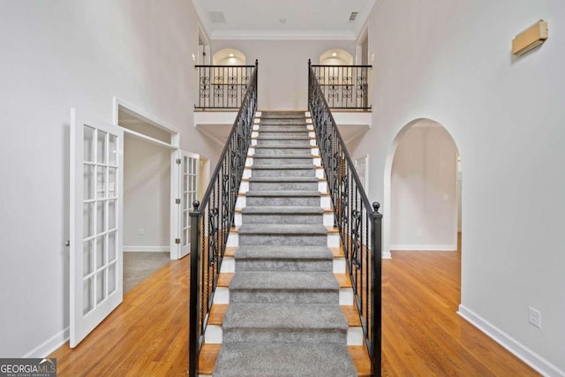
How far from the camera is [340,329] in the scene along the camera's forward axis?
1.98 m

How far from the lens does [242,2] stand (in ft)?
19.6

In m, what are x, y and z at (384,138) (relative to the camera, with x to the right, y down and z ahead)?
(1.82, -0.90, 4.89)

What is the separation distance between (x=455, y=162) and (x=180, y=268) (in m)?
5.59

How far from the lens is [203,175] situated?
6531 mm

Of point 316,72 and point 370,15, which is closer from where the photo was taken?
point 370,15

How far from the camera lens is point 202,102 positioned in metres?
6.77

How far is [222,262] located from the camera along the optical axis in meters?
2.51

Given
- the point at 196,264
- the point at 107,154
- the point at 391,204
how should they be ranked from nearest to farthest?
the point at 196,264
the point at 107,154
the point at 391,204

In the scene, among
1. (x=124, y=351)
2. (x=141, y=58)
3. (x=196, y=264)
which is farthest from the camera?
(x=141, y=58)

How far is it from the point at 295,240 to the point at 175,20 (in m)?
4.31

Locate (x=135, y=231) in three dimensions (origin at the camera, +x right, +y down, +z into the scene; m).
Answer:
(-2.87, 0.85, 5.36)

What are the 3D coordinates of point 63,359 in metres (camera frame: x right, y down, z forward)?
(-1.63, 1.27, 2.04)

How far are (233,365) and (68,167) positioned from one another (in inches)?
80.2

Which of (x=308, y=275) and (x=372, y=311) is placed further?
(x=308, y=275)

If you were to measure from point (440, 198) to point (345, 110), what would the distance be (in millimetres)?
2643

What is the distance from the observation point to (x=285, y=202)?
11.0 feet

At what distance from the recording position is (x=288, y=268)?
2.54 metres

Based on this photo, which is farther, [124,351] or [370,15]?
[370,15]

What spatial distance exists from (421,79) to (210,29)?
5635mm

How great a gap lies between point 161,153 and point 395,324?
471 cm

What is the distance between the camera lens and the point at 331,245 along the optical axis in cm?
277

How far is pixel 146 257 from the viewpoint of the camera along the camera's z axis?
4.93 metres
